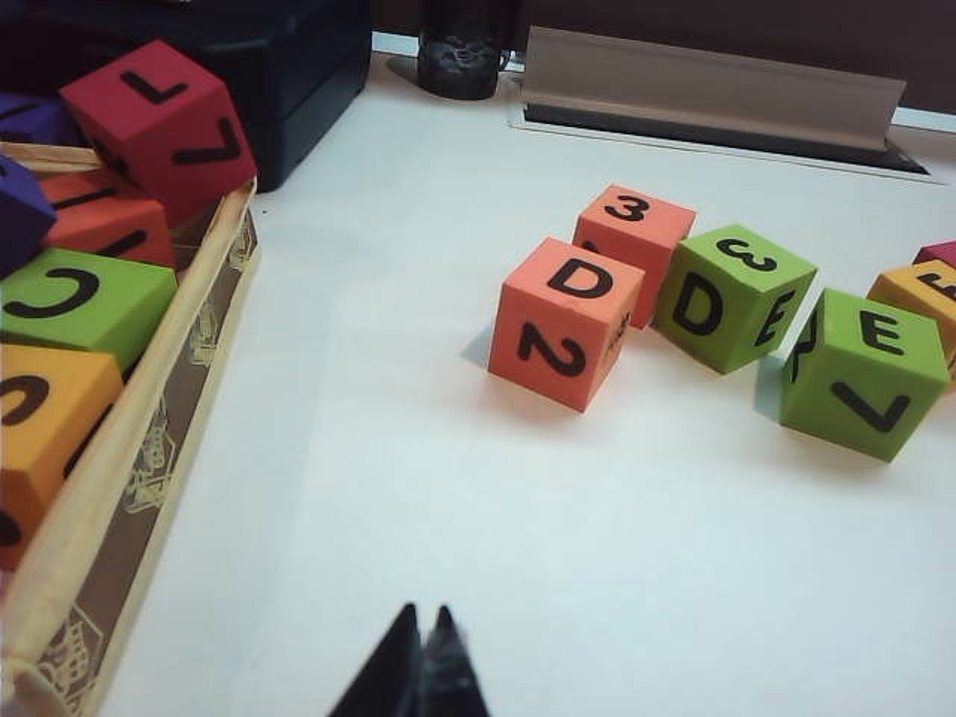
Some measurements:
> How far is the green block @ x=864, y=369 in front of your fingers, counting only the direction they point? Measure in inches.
7 in
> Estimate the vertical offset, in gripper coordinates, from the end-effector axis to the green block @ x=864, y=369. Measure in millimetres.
Down: 64 mm
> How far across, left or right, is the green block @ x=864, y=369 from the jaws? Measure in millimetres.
Right: 166 mm
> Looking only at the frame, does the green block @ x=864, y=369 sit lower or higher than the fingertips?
Higher
